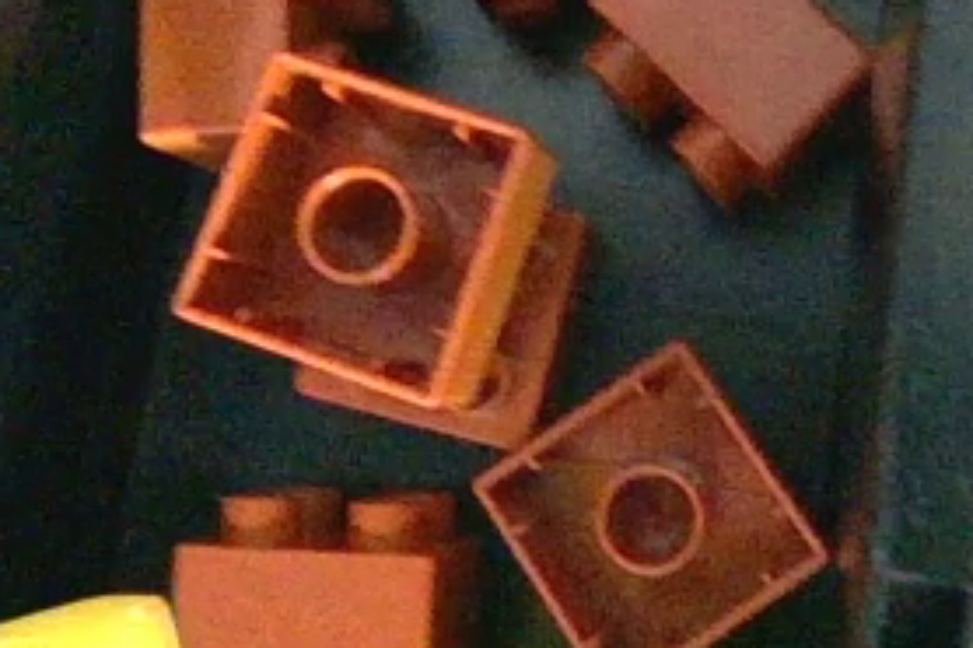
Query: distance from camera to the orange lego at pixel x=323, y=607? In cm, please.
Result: 16.1 cm
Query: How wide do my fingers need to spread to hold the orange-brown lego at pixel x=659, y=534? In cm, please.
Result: 3.1 cm
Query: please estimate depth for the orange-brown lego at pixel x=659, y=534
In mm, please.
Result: 170 mm
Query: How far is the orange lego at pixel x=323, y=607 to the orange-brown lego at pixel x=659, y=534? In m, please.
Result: 0.041 m
